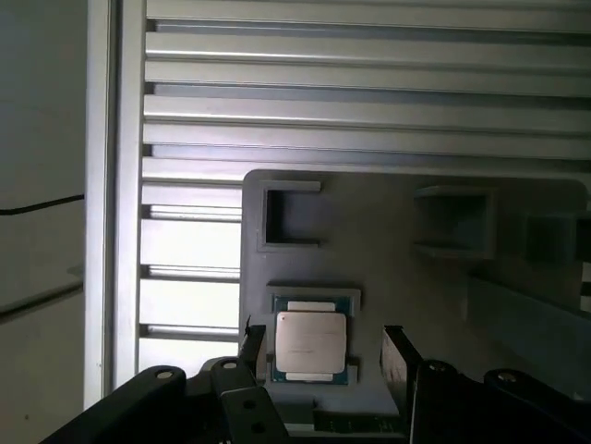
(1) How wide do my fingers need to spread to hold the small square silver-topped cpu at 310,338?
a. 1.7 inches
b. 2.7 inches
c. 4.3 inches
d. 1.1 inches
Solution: a.
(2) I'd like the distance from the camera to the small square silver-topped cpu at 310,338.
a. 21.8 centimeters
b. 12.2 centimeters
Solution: a.
